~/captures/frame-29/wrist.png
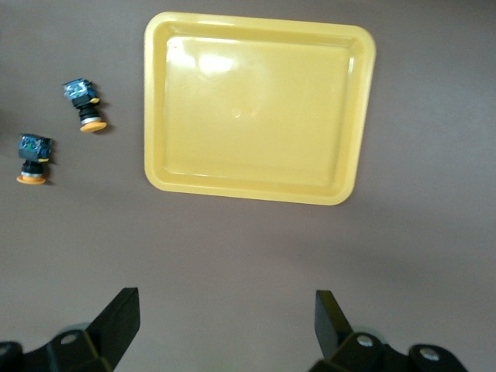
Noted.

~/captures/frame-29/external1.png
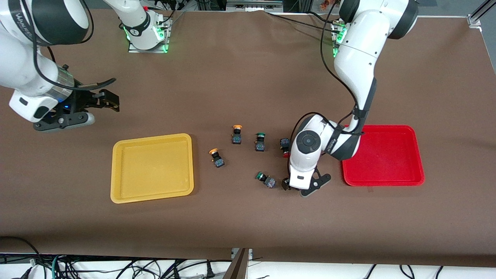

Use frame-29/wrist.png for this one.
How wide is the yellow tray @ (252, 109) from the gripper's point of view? Approximately 33.8 centimetres.
